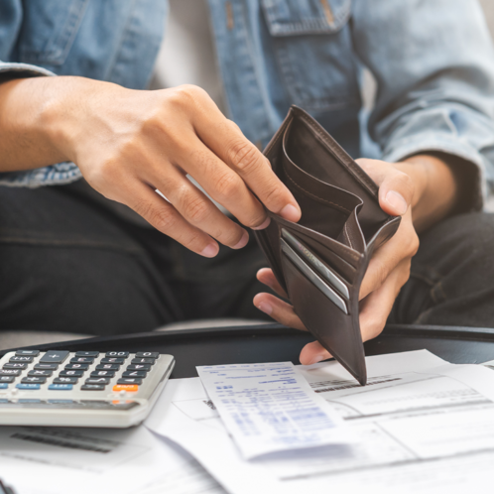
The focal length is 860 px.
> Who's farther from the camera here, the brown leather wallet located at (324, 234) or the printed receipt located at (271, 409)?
brown leather wallet
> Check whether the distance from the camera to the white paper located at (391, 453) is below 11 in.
No.
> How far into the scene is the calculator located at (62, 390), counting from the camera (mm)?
560
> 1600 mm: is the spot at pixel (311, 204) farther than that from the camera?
No.
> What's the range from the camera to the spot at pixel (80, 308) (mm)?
1015
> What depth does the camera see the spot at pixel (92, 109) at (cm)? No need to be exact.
76
